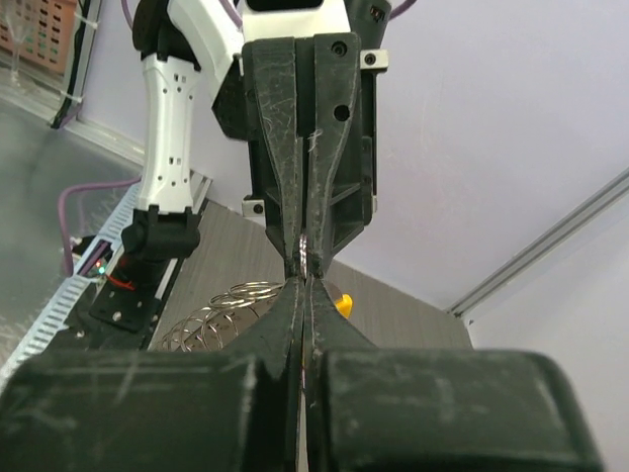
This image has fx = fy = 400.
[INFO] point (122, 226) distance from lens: 66 centimeters
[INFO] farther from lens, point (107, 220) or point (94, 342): Point (107, 220)
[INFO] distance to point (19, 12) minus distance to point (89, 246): 11 centimeters
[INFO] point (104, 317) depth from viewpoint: 53 centimeters
